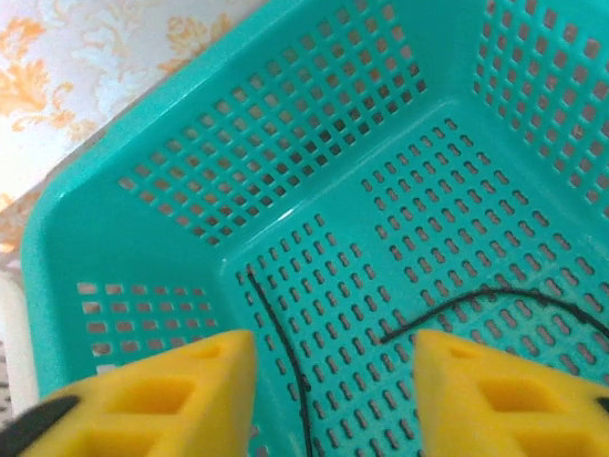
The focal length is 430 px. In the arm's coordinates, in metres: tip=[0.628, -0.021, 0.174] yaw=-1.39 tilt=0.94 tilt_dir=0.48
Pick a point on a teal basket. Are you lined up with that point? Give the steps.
Teal basket: pixel (444, 120)
Spot straight below the gripper: (444, 367)
Gap right in the image ~ 0.015 m
Gap up in the image ~ 0.139 m
Image right, in the arm's axes = (cos(yaw), sin(yaw)) = (cos(-1.39), sin(-1.39)) = (0.180, -0.984)
Image up, in the arm's axes = (-sin(yaw), cos(yaw)) = (0.984, 0.180)
Move = gap right * image right + gap up * image up = 0.015 * (0.180, -0.984) + 0.139 * (0.984, 0.180) = (0.139, 0.010) m
New position = tip + move = (0.628, -0.021) + (0.139, 0.010) = (0.767, -0.011) m
Distance to move = sqrt(0.139**2 + 0.010**2) = 0.139 m
Lined up (within 0.02 m)? 0.139 >= 0.02, so no
